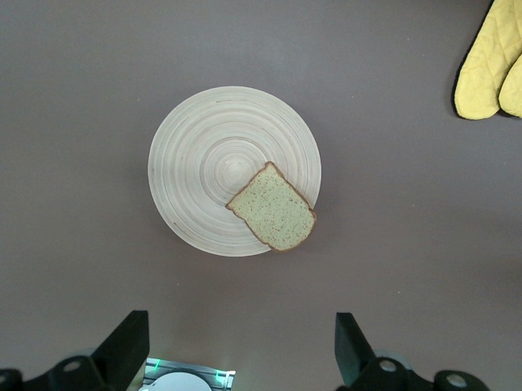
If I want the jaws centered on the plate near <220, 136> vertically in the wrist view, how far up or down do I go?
In the wrist view, the vertical jog that puts the tool tip in line with the plate near <220, 136> is 13.7 cm up.
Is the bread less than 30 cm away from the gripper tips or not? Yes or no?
No
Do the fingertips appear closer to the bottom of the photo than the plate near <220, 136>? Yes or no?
Yes.
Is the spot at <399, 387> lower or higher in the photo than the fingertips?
The spot at <399, 387> is lower in the photo.
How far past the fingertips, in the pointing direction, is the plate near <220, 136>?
Only counting the approach direction, the plate near <220, 136> is forward of the fingertip plane by 40.2 cm.
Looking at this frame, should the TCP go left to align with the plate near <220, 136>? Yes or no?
Yes
